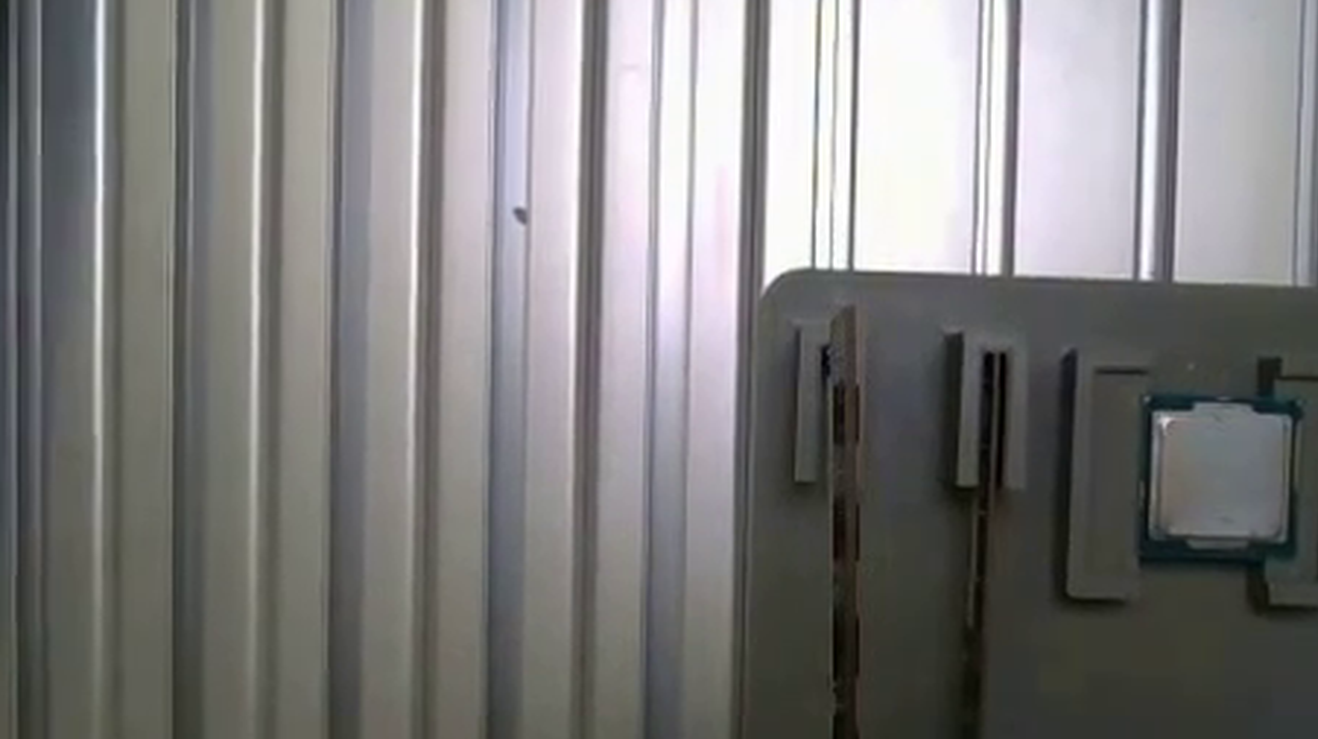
> Planning a pinch grasp: is the small square silver CPU at x=1220, y=457 narrower than the 5 cm finger gap?
yep
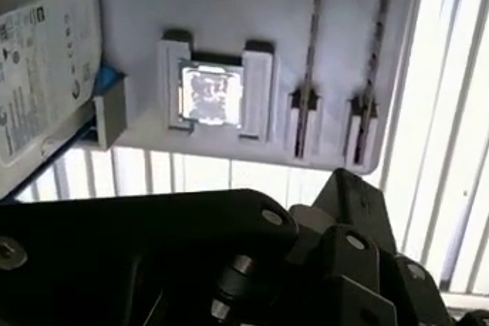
> Planning a pinch grasp: is the small square silver CPU chip at x=209, y=87 narrower than the 2 cm finger gap?
nope
